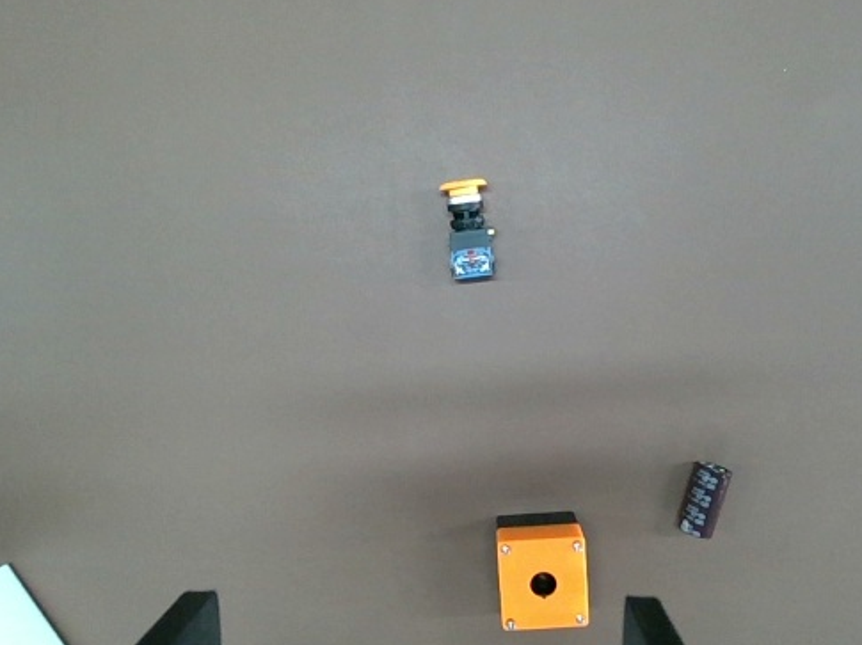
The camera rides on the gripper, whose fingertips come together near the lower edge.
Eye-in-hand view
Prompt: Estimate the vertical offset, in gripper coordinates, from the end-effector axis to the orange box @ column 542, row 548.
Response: Down 0.135 metres.

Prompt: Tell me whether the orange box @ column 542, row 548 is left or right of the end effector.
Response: right

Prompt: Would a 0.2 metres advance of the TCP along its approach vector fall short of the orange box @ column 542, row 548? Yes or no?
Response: Yes.

